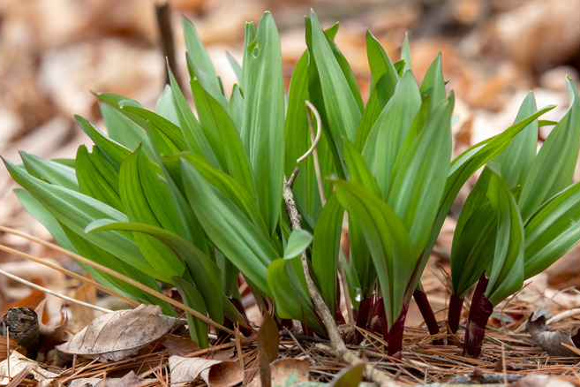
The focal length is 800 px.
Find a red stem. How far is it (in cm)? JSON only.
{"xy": [478, 320], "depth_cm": 56.1}
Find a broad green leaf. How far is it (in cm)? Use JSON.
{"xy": [265, 117], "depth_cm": 55.2}
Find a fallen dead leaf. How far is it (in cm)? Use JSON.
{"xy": [119, 334], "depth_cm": 57.3}
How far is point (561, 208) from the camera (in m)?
0.539
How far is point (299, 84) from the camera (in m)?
0.569
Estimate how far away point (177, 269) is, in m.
0.549
